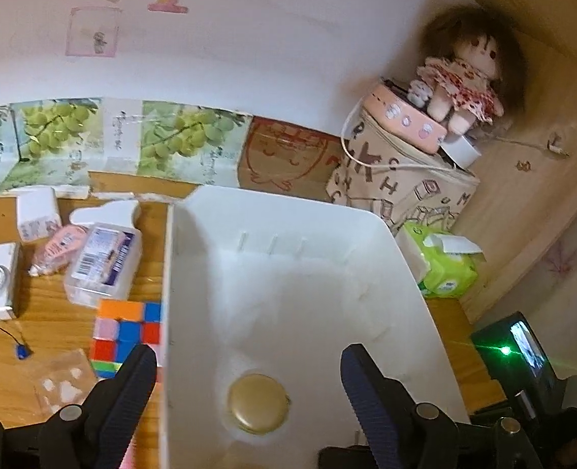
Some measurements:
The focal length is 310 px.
From where the picture was taken, the point at (255,65) is about 38.5 cm away.
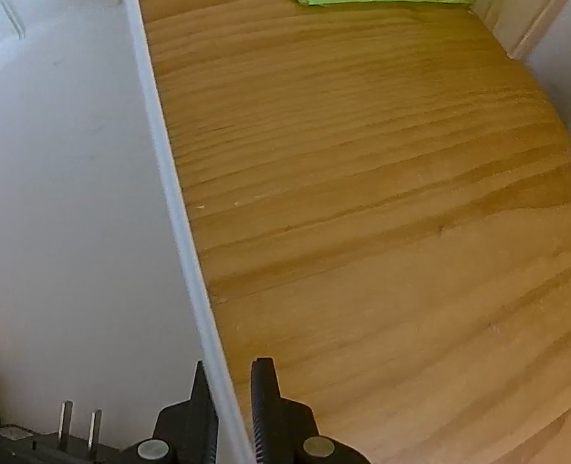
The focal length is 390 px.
From where the picture was taken, the point at (481,43) is about 27.6 cm away.
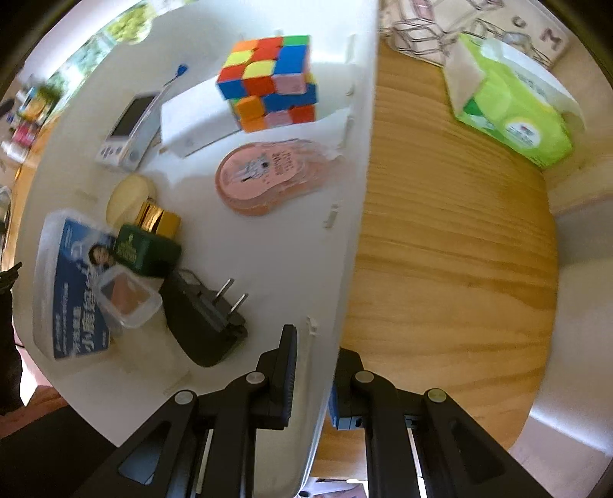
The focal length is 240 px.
From where the picture was taken, the point at (427,143) is about 19.2 cm away.
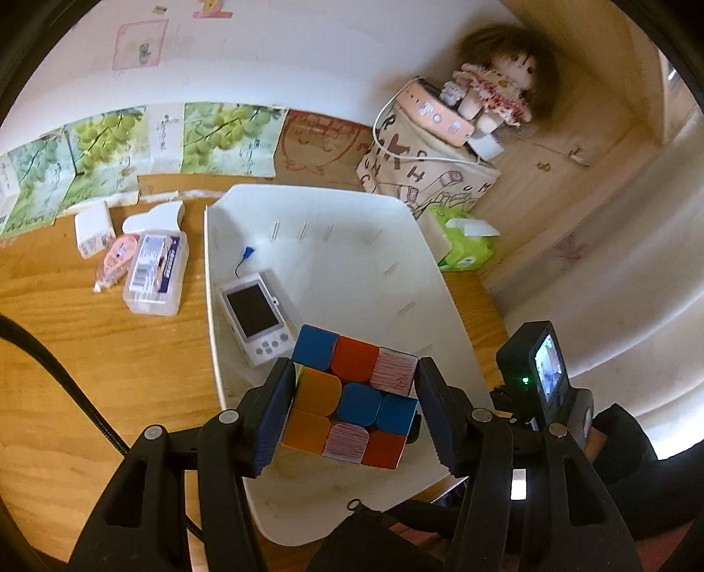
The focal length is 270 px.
From where the picture was taken, the point at (408,347) is about 33.4 cm away.
